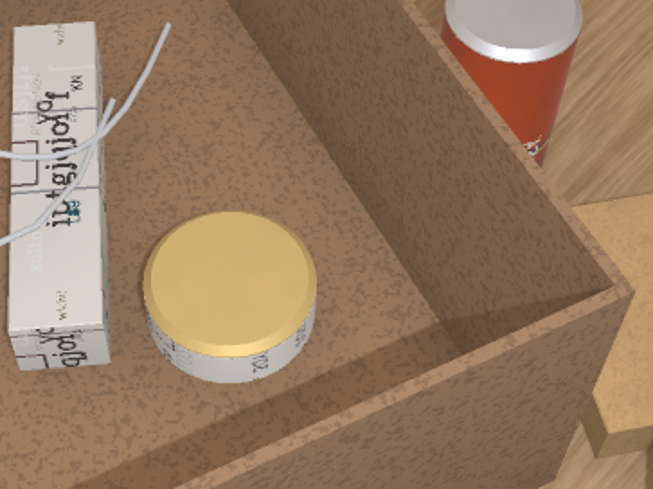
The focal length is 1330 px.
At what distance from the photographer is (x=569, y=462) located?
64.4 centimetres

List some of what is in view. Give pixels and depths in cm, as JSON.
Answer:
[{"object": "box", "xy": [76, 231], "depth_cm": 65.4}, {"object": "can", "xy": [231, 295], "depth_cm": 64.3}]

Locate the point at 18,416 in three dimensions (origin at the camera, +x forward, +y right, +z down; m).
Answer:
(0.642, -0.149, 0.083)

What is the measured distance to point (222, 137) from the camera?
0.741 metres

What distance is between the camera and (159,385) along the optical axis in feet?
2.146

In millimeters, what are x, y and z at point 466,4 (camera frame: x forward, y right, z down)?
(641, 67, -115)

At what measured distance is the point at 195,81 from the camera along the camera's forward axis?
2.503 ft

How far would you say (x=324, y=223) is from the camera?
711mm

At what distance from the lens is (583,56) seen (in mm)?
788

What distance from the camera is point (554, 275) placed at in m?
0.541

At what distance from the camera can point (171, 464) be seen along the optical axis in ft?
2.072
